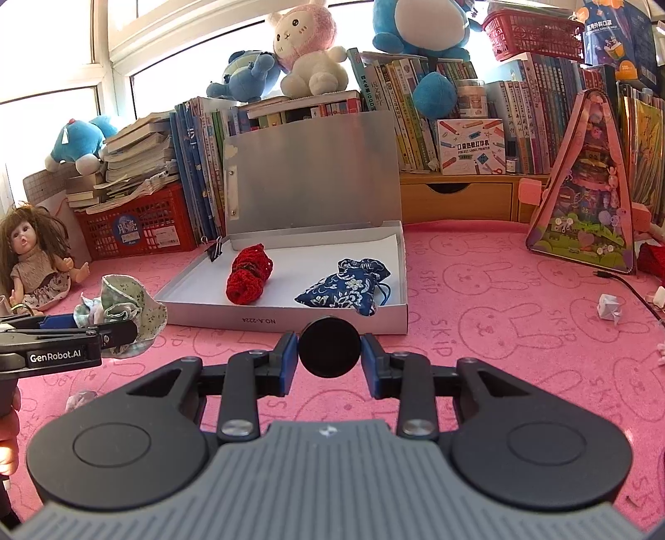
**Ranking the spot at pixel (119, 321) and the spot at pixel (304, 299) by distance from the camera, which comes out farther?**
spot at pixel (304, 299)

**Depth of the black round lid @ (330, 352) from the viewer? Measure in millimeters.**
122

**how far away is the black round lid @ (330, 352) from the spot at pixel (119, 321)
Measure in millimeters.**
173

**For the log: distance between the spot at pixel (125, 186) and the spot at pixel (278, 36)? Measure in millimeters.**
450

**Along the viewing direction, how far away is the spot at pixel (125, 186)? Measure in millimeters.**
530

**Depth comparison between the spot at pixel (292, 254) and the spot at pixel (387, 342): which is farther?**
spot at pixel (292, 254)

